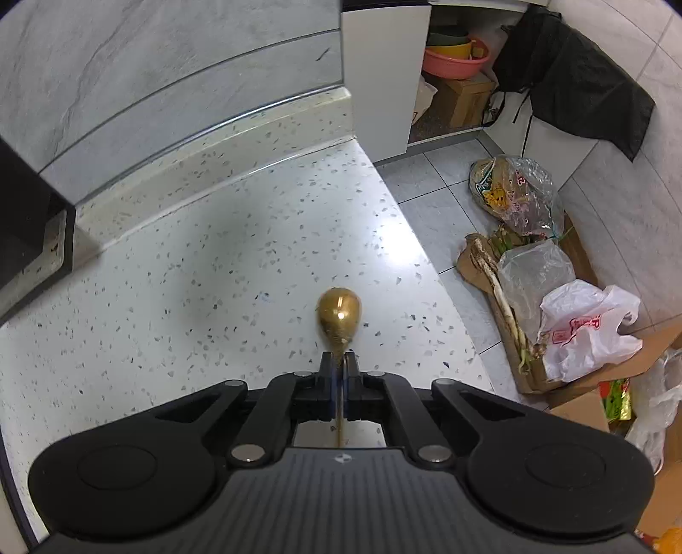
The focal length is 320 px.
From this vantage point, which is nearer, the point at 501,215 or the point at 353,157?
the point at 353,157

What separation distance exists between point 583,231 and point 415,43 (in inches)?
31.16

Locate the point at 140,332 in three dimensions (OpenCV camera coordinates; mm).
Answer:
(-126, 29, 168)

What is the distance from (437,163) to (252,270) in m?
1.133

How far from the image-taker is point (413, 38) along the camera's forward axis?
0.576 m

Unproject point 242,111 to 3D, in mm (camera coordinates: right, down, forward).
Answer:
(-64, -111, 174)

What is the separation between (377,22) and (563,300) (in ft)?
2.984

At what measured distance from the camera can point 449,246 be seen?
101.5 cm

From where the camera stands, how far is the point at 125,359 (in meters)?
0.162

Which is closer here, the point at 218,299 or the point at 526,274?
the point at 218,299

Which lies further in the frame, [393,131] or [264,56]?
[393,131]

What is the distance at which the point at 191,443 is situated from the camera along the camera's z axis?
0.061 metres

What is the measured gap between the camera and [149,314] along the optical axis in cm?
17.1

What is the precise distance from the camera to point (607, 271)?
2.567 ft

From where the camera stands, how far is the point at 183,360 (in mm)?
162

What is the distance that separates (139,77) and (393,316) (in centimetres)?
19.6

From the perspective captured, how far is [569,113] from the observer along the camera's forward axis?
0.644m
